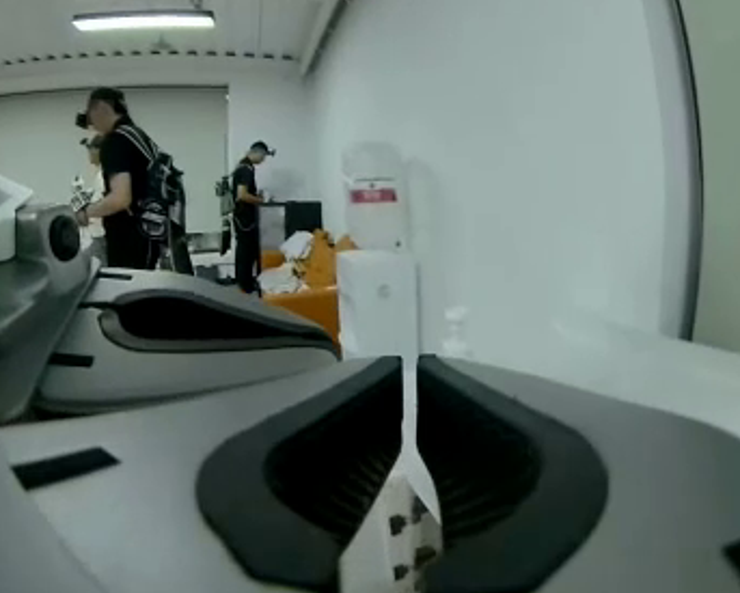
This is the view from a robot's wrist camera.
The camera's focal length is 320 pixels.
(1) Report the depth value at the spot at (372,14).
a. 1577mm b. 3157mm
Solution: a. 1577mm
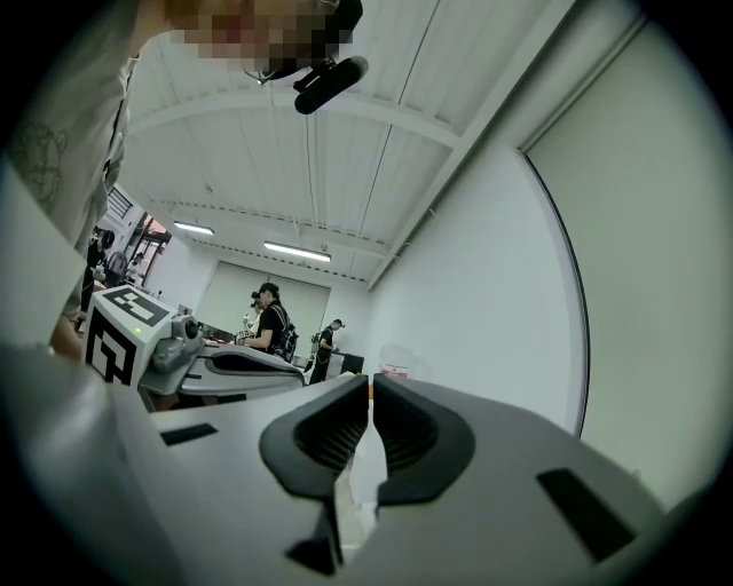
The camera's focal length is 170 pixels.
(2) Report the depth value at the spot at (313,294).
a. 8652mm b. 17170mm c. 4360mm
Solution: c. 4360mm
